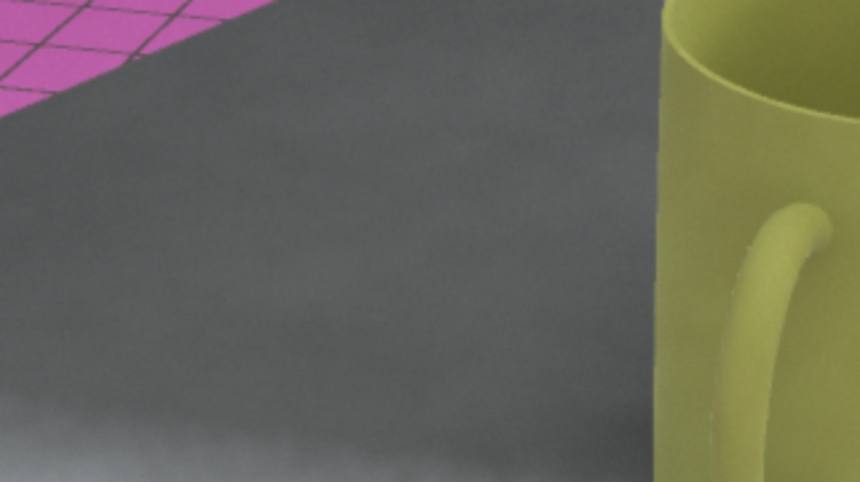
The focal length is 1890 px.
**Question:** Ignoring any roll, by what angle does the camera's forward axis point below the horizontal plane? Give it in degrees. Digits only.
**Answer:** 30

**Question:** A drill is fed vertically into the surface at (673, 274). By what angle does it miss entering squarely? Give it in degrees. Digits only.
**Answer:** 89

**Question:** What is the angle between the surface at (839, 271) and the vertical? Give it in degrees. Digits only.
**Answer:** 0

